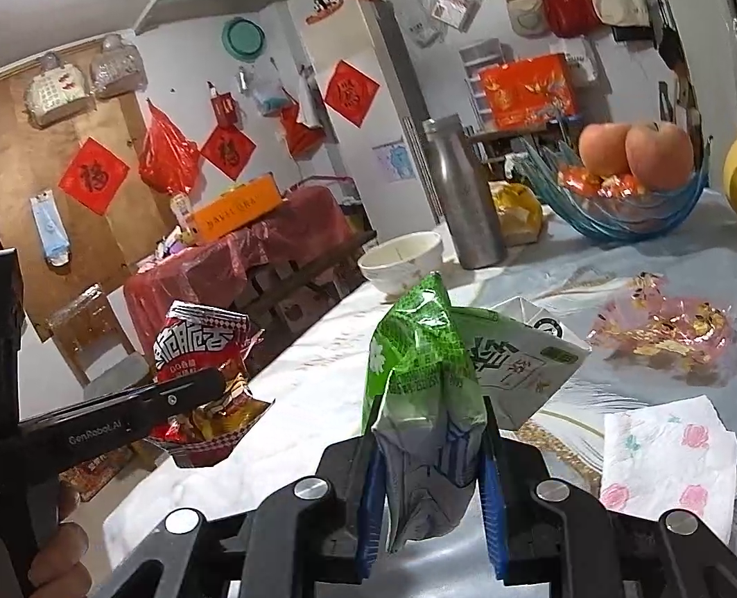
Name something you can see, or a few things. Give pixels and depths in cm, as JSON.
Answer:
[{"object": "flowered paper napkin", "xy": [668, 461], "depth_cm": 16.4}]

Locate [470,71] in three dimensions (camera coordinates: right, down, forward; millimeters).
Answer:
(502, -1215, 1982)

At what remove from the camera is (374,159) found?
2.362 metres

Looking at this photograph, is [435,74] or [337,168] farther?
[337,168]

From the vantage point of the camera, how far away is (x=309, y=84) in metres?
2.478

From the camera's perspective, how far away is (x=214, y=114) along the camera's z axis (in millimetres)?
2305

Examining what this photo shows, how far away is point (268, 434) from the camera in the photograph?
356 millimetres

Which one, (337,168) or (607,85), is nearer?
(607,85)

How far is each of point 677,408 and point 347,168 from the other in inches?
98.18

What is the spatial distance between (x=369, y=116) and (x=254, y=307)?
51.65 inches

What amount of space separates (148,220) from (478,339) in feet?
7.517

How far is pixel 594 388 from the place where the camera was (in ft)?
0.807

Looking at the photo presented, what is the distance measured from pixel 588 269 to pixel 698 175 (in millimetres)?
166

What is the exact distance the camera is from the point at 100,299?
5.799 feet

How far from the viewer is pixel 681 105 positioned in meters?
1.429

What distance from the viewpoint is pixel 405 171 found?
2277 millimetres

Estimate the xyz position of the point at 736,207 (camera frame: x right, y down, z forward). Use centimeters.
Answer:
(39.5, -10.3, 32.6)

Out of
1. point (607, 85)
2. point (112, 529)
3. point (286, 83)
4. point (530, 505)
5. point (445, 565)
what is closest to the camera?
point (530, 505)
